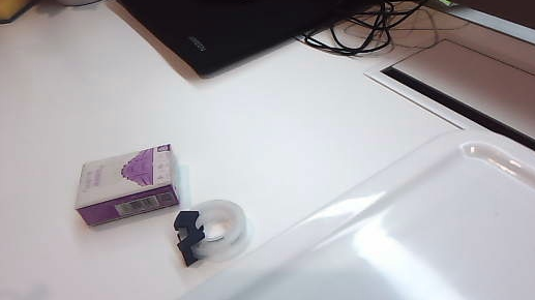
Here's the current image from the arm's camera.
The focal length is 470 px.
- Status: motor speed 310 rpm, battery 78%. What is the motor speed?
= The motor speed is 310 rpm.
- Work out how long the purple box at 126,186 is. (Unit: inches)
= 3.0
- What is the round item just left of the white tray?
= It looks like a roll of clear tape with a black cutter attached.
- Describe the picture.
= A small purple and white box and a roll of clear tape with a black cutter lie on a white table beside a white tray, with a black device and dark cables at the back.
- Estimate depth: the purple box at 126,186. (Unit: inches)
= 14.3
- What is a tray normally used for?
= Holding or carrying things.
